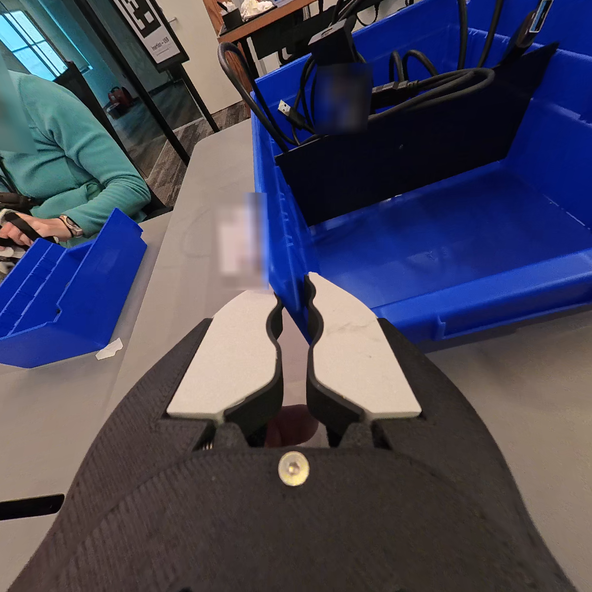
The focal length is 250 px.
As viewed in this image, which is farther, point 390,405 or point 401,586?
point 390,405

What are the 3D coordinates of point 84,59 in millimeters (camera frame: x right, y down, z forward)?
(-3661, -4082, 4290)

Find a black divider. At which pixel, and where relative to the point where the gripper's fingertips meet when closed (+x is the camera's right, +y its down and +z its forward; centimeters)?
(400, 154), offset (8.3, -10.2, 5.4)

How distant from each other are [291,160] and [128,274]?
47.1cm

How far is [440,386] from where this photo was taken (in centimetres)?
6.9

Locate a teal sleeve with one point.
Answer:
[80, 160]

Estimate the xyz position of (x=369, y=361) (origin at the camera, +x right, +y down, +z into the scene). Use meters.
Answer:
(0.023, 0.020, 0.076)

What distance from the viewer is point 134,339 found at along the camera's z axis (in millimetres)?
254

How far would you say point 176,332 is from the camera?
241mm

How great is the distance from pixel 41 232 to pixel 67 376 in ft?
1.327

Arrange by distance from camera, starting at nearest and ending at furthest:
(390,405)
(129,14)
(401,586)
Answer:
(401,586)
(390,405)
(129,14)

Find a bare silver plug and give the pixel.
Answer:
(285, 108)

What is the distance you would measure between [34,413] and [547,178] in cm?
70.2

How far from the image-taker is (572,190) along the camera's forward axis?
168 millimetres

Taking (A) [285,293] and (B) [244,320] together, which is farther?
(A) [285,293]

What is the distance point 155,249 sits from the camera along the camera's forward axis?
0.566 m

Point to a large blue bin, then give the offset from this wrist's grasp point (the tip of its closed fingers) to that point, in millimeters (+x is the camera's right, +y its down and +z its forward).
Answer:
[448,256], offset (115, -20, 45)

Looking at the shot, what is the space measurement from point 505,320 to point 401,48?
0.907ft

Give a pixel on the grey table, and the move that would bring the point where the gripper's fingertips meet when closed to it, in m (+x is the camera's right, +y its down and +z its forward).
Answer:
[192,224], offset (-0.145, -0.090, 0.203)

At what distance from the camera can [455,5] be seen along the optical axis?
214 mm

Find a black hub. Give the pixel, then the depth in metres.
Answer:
(333, 38), 0.186 metres

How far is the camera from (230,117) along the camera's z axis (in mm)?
3113

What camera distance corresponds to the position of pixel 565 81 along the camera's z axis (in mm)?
154
